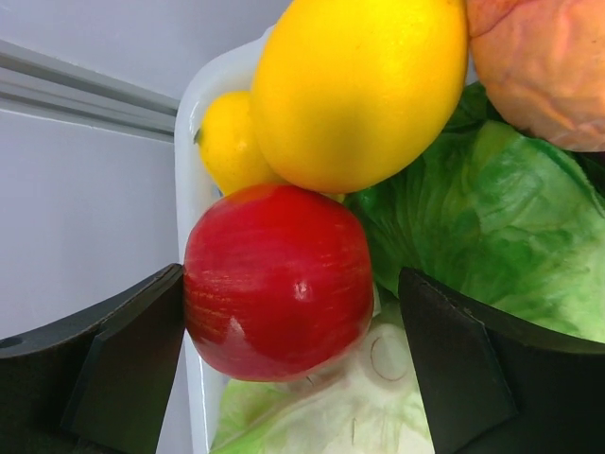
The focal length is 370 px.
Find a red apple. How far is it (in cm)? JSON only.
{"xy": [279, 285], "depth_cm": 11.5}
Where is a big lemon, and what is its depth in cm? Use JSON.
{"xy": [359, 85], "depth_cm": 10.0}
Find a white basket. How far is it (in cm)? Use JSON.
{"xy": [190, 124], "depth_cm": 18.9}
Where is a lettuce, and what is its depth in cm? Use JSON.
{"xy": [473, 218], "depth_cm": 11.8}
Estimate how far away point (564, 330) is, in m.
0.116
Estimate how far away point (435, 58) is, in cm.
9.5
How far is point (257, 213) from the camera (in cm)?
12.6
